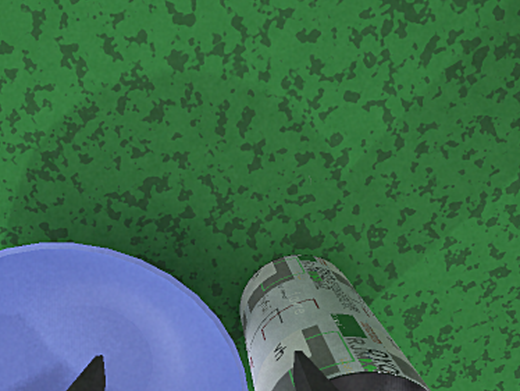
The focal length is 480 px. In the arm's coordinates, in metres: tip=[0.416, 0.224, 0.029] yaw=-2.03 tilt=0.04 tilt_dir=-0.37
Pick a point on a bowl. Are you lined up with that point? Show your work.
Bowl: pixel (38, 344)
Going straight down, the gripper lands at: (196, 253)
Offset right in the picture: about -0.097 m
Offset up in the picture: about -0.055 m
Picture right, in the arm's axes = (cos(yaw), sin(yaw)) = (cos(-2.03), sin(-2.03)) = (-0.443, -0.896)
Picture up, in the arm's axes = (-sin(yaw), cos(yaw)) = (0.896, -0.443)
Move = offset right * picture right + offset up * picture up = -0.097 * (-0.443, -0.896) + (-0.055) * (0.896, -0.443) = (-0.006, 0.111) m
New position = tip + move = (0.416, 0.224) + (-0.006, 0.111) = (0.410, 0.335) m
Length of the move = sqrt((-0.006)^2 + 0.111^2) = 0.111 m
Lined up (within 0.02 m)? 0.111 >= 0.02, so no
